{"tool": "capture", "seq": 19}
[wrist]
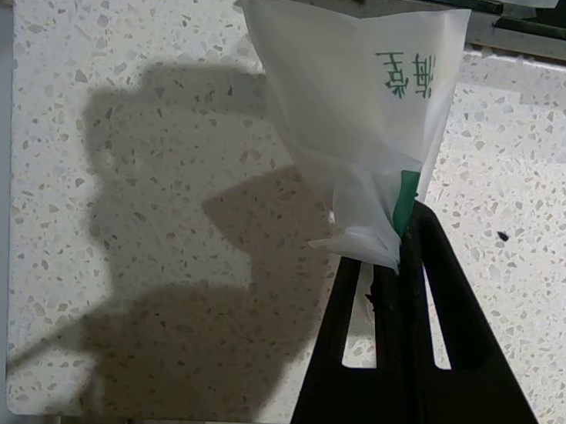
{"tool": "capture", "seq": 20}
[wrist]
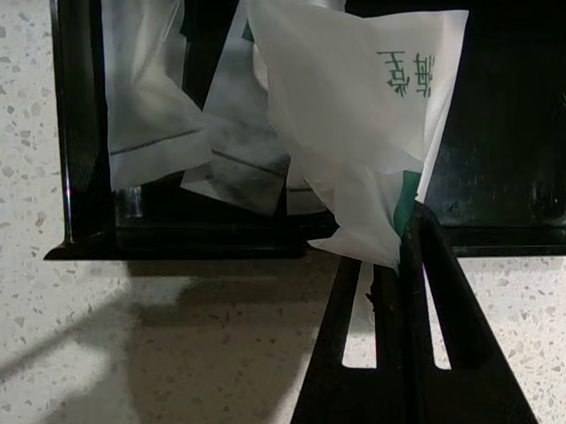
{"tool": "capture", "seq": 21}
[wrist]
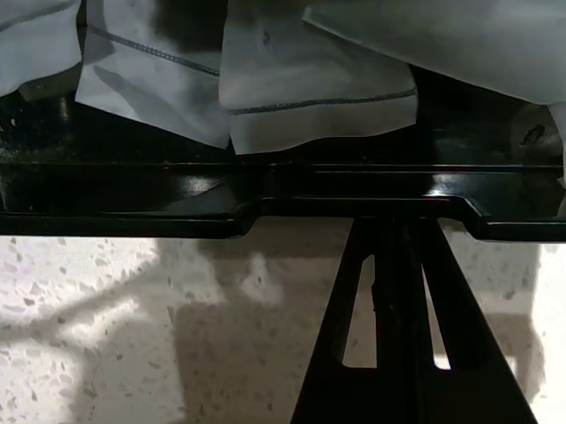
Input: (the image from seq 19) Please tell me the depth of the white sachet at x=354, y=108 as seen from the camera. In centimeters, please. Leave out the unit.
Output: 10
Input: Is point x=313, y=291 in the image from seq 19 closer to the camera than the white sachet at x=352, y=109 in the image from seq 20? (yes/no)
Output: no
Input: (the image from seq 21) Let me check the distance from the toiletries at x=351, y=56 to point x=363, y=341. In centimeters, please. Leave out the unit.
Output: 9
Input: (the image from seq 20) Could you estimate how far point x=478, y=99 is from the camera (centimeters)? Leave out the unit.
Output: 21
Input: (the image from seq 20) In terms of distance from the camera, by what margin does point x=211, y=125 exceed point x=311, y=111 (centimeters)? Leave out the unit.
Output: 10
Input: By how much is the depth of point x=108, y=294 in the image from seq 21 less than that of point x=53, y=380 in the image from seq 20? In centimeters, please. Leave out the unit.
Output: 6
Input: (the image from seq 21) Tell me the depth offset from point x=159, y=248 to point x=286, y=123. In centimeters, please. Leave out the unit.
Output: -5
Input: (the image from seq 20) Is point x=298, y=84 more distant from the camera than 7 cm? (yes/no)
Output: yes
